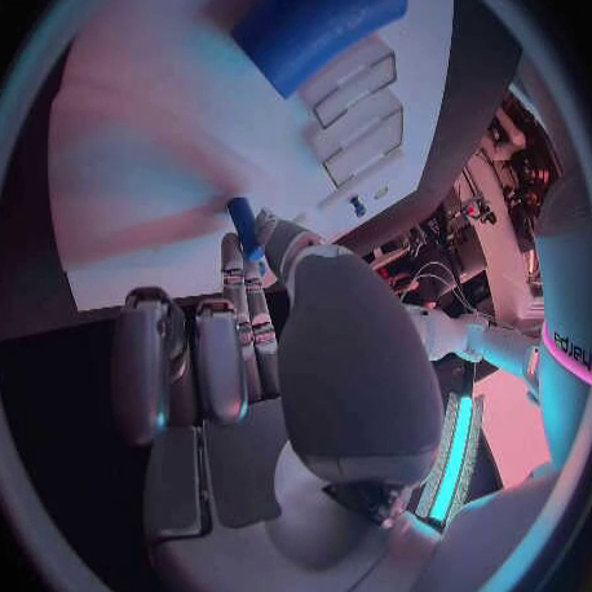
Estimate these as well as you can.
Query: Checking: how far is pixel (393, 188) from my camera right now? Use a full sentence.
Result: The estimated depth of pixel (393, 188) from the camera is 22.1 cm.
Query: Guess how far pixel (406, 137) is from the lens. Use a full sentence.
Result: In camera coordinates, pixel (406, 137) has a depth of 13.0 cm.
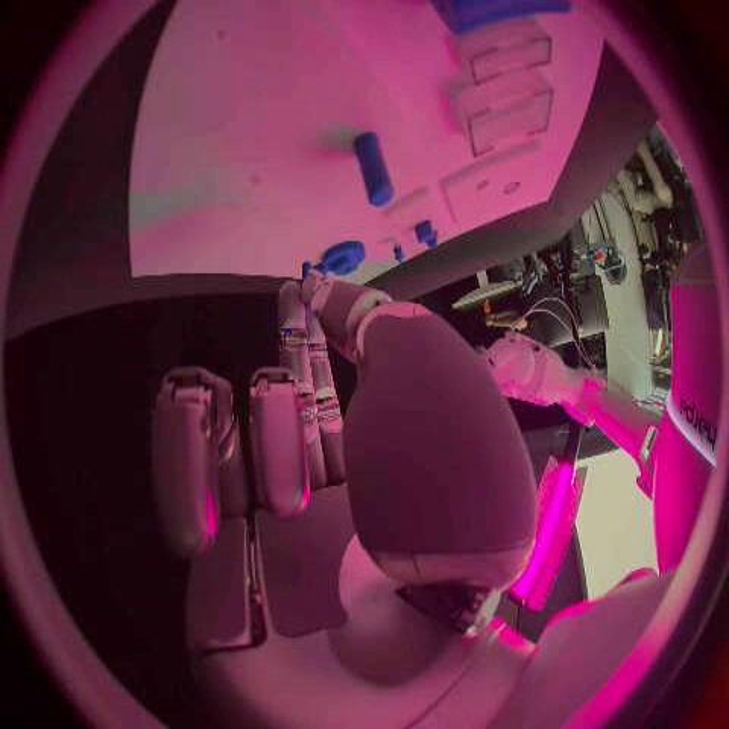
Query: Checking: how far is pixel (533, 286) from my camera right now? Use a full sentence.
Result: The estimated depth of pixel (533, 286) from the camera is 104.7 cm.
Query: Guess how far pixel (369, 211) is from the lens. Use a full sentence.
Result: In camera coordinates, pixel (369, 211) has a depth of 19.3 cm.
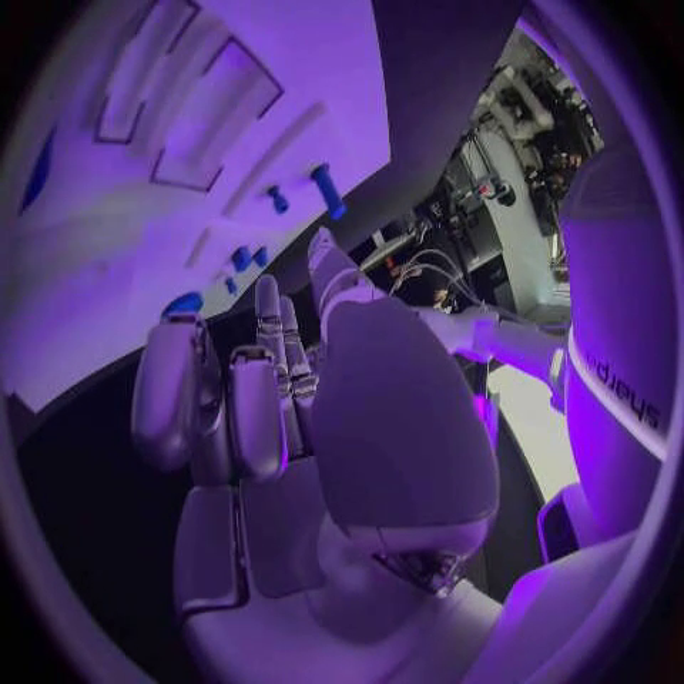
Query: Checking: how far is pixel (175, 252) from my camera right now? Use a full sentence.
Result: The estimated depth of pixel (175, 252) from the camera is 13.0 cm.
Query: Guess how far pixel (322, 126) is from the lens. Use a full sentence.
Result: In camera coordinates, pixel (322, 126) has a depth of 11.4 cm.
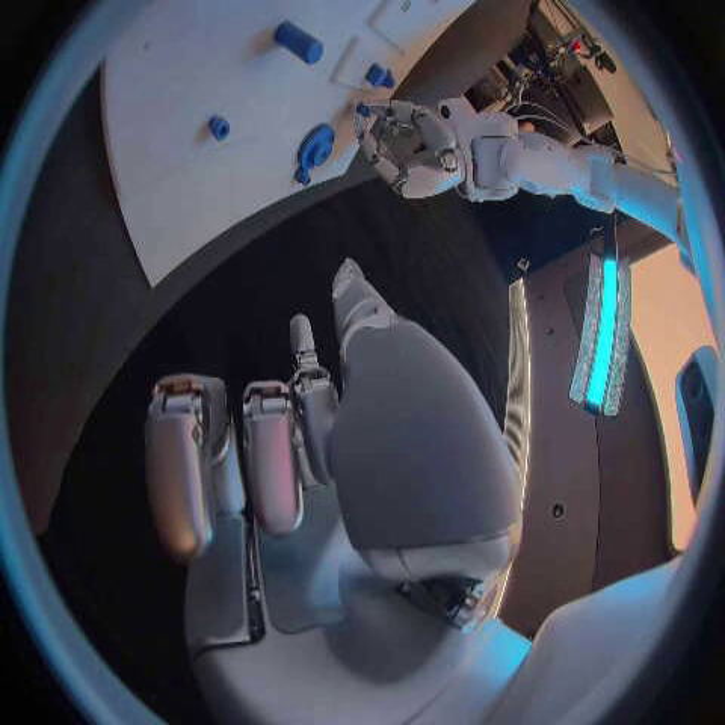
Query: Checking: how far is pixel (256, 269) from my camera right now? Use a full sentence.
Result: The estimated depth of pixel (256, 269) from the camera is 31.4 cm.
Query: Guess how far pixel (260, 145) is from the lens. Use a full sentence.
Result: In camera coordinates, pixel (260, 145) has a depth of 15.2 cm.
